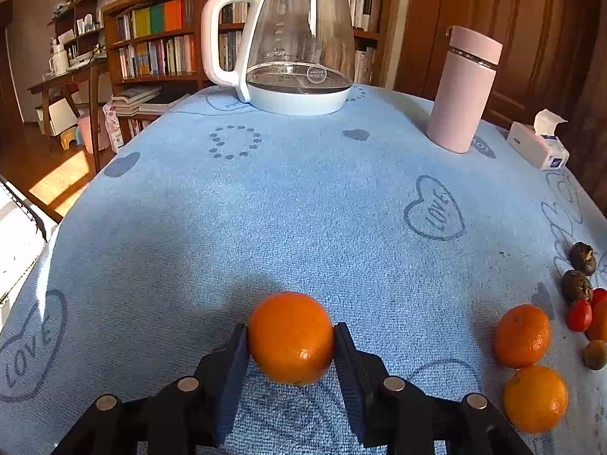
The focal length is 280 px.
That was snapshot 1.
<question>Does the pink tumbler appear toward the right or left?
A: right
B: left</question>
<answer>A</answer>
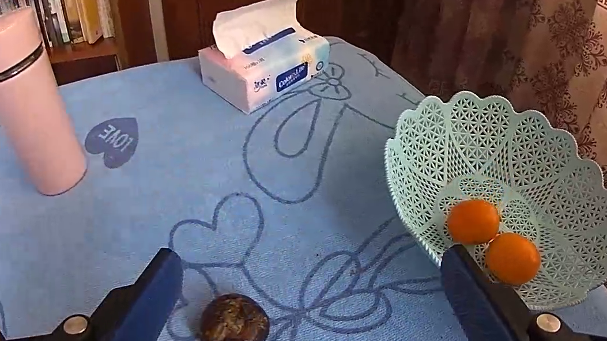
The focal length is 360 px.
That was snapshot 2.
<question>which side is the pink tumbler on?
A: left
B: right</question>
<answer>A</answer>
